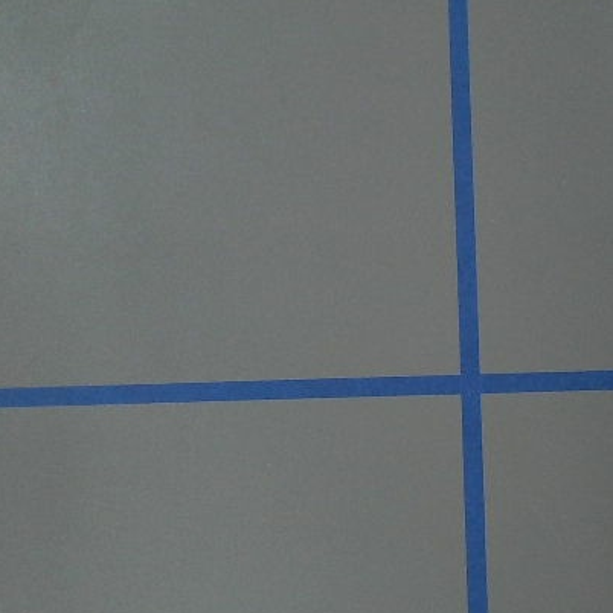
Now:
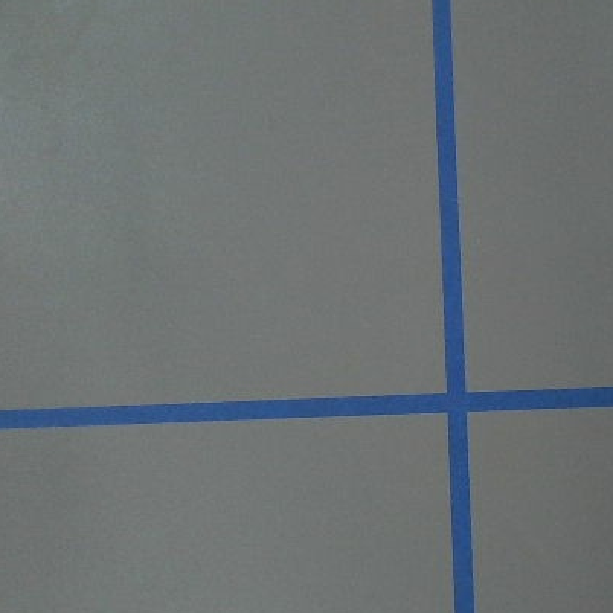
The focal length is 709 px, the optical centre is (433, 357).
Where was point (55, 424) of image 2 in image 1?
[60, 404]
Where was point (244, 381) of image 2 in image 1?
[254, 362]
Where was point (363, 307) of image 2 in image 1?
[375, 287]
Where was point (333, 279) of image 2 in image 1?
[345, 259]
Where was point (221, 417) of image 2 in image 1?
[230, 397]
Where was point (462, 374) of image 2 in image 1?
[476, 355]
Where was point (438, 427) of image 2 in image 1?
[451, 410]
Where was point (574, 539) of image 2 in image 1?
[587, 523]
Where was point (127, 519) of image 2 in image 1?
[133, 500]
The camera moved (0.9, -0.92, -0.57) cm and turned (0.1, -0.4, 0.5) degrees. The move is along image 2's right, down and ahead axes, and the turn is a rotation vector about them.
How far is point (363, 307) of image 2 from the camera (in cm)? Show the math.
Same point in image 1: (375, 287)
Lens distortion: small
With the camera's turn undone = (375, 287) rotated by (-0.1, 0.4, -0.5) degrees = (379, 289)
Disparity in y = 289 − 307 = -18 px
Pixels from centre = 289 − 357 = -68 px
Depth = (focal length × move down − pixels from centre × move ahead) / disparity = (709 × (-0.92) − (-68) × (-0.57)) / (-18) = (-652.28 − 38.76) / (-18) = -691.04 / (-18) = 38.4 cm
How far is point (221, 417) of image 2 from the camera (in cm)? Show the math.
Same point in image 1: (230, 397)
Lens distortion: small
With the camera's turn undone = (230, 397) rotated by (-0.1, 0.4, -0.5) degrees = (236, 400)
Disparity in y = 400 − 417 = -17 px
Pixels from centre = 400 − 357 = 43 px
Depth = (focal length × move down − pixels from centre × move ahead) / disparity = (709 × (-0.92) − 43 × (-0.57)) / (-17) = (-652.28 − (-24.51)) / (-17) = -627.77 / (-17) = 36.9 cm
